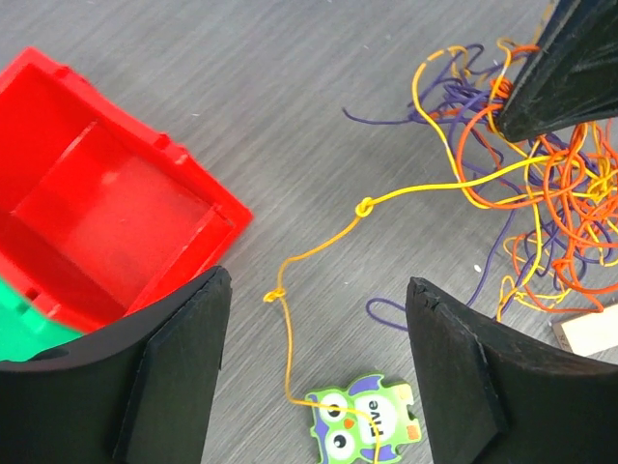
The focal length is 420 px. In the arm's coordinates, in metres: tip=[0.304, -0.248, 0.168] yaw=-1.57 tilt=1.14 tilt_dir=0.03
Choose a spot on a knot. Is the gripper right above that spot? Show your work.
Knot: at (363, 208)
Where the gripper would land: (333, 316)
Error right in the picture ~ 0.023 m
Error up in the picture ~ 0.080 m
Picture right, in the arm's axes = (cos(yaw), sin(yaw)) = (cos(-1.57), sin(-1.57)) = (0.001, -1.000)
Picture up, in the arm's axes = (-sin(yaw), cos(yaw)) = (1.000, 0.001)
Move = error right * picture right + error up * picture up = 0.023 * (0.001, -1.000) + 0.080 * (1.000, 0.001) = (0.080, -0.023) m
Target = tip + move = (0.304, -0.248) + (0.080, -0.023) = (0.384, -0.271) m
Length of the move = sqrt(0.080**2 + (-0.023)**2) = 0.083 m
Lined up (within 0.02 m)? 0.083 >= 0.02, so no
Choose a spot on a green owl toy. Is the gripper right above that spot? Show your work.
Green owl toy: at (341, 430)
Where the gripper would land: (333, 316)
Error right in the picture ~ 0.004 m
Error up in the picture ~ -0.073 m
Picture right, in the arm's axes = (cos(yaw), sin(yaw)) = (cos(-1.57), sin(-1.57)) = (0.001, -1.000)
Picture up, in the arm's axes = (-sin(yaw), cos(yaw)) = (1.000, 0.001)
Move = error right * picture right + error up * picture up = 0.004 * (0.001, -1.000) + (-0.073) * (1.000, 0.001) = (-0.073, -0.004) m
Target = tip + move = (0.304, -0.248) + (-0.073, -0.004) = (0.231, -0.252) m
Length of the move = sqrt((-0.073)**2 + (-0.004)**2) = 0.073 m
Lined up (within 0.02 m)? 0.073 >= 0.02, so no
